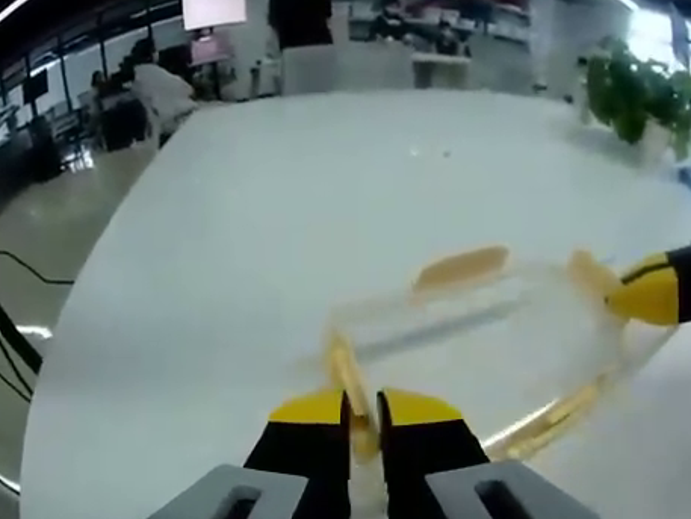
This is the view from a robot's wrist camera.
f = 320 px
Which is further into the scene, point [412, 183] or point [164, 9]? Reply in plain English.

That would be point [164, 9].

Is point [492, 192] at less than 890 mm from the camera? Yes or no?

Yes

Which is nearer in depth, point [504, 15] or point [235, 430]? Reply in plain English.

Going with point [235, 430].

How far into the scene is point [230, 386], counting from the camera, in millimetres? Reply in plain English.

Estimated at 188 mm.

From this vantage point, how far off is point [529, 41], in millimetres? Reply in plain English.

It's about 3524 mm away.

how far apart point [412, 183] and point [529, 41]
Answer in millimetres. Reply in plain English.

Best guess: 5301 mm.

Determine the distance from point [235, 430] to point [230, 386]. Answer in millimetres. Reply in plain English.

That's roughly 32 mm.

